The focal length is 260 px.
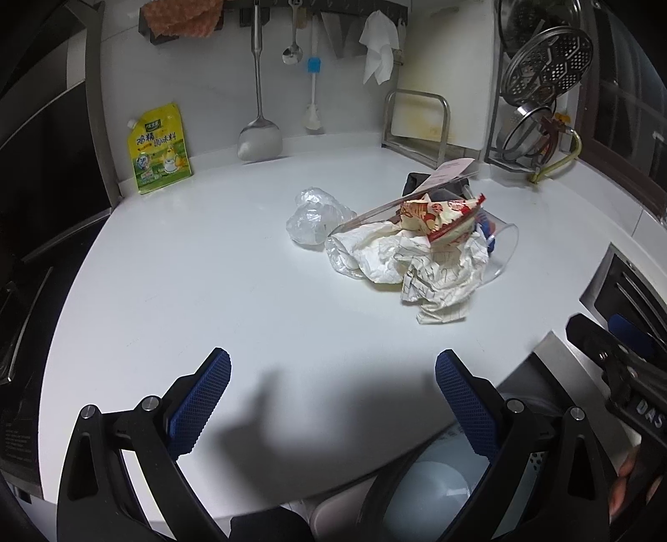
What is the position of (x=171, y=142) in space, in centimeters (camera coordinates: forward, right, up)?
(39.9, -33.9, 28.5)

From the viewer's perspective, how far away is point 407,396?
0.476 ft

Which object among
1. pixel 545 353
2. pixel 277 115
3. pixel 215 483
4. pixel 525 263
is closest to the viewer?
pixel 215 483

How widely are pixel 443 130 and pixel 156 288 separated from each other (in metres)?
0.54

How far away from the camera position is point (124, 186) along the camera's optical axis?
1.313 ft

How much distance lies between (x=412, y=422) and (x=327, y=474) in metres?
0.06

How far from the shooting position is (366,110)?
21.70 inches

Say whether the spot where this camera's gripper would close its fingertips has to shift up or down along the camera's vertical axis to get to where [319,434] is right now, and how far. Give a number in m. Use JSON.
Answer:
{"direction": "down", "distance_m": 0.054}

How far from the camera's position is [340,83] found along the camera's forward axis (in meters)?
0.48

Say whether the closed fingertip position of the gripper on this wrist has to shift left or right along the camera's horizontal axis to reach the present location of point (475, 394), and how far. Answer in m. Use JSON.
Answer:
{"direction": "right", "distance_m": 0.050}

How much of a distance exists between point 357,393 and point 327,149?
0.58 metres

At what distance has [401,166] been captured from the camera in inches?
19.23

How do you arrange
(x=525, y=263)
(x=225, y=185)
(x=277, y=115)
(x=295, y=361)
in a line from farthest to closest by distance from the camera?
(x=277, y=115) > (x=225, y=185) > (x=525, y=263) > (x=295, y=361)

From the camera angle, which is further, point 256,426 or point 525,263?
point 525,263

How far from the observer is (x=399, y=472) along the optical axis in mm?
111

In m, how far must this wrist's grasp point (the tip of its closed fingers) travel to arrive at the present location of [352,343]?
0.05

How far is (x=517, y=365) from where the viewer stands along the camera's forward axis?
6.11 inches

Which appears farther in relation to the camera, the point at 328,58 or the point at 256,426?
the point at 328,58

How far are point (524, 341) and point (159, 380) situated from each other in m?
0.29

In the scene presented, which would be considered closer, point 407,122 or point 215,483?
point 215,483

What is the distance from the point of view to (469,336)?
0.585ft

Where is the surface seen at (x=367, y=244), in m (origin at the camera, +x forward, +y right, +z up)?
(0.208, 0.027, 0.029)

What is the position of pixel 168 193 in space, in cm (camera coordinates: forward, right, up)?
(39.9, -31.9, 16.5)

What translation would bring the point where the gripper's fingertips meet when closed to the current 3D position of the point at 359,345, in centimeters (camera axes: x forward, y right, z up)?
(4.4, 1.8, -1.1)

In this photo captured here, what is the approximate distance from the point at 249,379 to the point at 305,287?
0.09m

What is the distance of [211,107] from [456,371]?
23.45 inches

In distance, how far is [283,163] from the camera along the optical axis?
1.610ft
